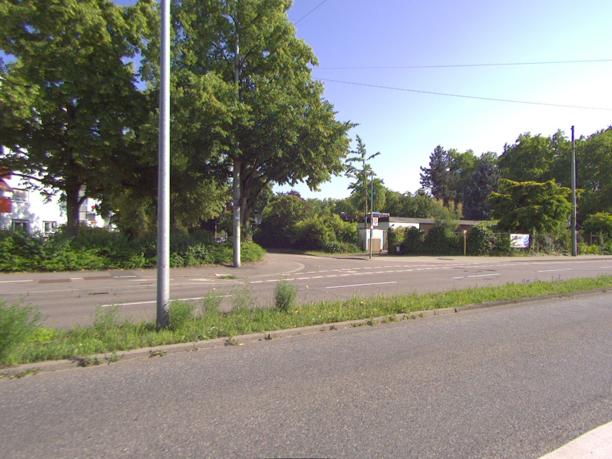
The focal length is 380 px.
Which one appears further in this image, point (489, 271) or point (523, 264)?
point (523, 264)

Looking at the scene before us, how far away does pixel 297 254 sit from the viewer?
3015 cm

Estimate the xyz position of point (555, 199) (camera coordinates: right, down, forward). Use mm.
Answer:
(20390, -2328, 31156)

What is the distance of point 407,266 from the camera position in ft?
60.2

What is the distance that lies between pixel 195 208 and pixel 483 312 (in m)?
27.3

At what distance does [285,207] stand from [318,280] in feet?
101

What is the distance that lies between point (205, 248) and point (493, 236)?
23.4 m

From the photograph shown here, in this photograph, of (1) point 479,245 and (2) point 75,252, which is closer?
(2) point 75,252

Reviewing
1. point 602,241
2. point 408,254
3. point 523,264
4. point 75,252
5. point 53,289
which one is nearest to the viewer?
point 53,289

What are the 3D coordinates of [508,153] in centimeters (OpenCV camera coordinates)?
(3983, -1442, 7482)

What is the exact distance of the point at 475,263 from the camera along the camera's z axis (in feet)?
69.1

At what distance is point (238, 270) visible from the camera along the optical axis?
1683cm

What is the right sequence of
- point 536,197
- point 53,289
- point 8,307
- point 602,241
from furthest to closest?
point 602,241 → point 536,197 → point 53,289 → point 8,307

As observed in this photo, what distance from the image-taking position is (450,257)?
1035 inches

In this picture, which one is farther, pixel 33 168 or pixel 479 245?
pixel 479 245

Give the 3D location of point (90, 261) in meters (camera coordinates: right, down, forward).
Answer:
(-8.74, 1.23, 15.11)

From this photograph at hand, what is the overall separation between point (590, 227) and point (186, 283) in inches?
1616

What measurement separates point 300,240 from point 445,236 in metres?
15.2

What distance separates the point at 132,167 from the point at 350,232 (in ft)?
71.5

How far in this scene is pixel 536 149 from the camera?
72496 millimetres

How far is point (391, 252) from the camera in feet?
105

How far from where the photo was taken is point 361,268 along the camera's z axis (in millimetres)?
17416

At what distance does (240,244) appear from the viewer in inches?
790
